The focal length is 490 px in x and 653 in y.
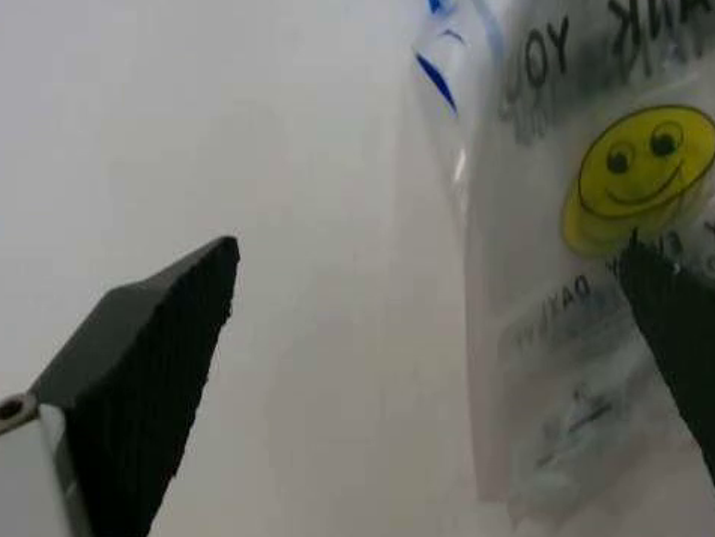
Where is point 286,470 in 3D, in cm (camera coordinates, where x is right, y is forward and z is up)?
(-5.9, 41.8, -12.7)

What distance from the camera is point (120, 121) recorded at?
36.2 centimetres

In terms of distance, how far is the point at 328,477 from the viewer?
42.4 cm

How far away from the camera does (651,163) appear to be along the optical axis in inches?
14.74

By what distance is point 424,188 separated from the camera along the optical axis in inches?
15.70

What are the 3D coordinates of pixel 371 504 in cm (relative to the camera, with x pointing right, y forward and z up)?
(1.3, 43.4, -15.6)

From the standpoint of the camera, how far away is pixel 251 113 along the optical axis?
0.373 meters

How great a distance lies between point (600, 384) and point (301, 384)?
246mm

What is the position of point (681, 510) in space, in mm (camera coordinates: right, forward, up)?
(319, 464, -179)

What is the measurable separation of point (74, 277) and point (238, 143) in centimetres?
14.2

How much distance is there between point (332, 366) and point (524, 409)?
157 mm

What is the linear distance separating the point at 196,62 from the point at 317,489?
27.6cm

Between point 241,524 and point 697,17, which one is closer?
point 697,17

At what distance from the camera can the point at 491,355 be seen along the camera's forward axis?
0.364m

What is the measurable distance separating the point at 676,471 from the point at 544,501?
0.141 metres

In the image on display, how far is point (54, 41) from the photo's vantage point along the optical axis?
0.348m

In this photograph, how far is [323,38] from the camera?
1.219 ft

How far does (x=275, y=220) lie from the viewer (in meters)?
0.387

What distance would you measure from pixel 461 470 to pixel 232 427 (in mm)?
203
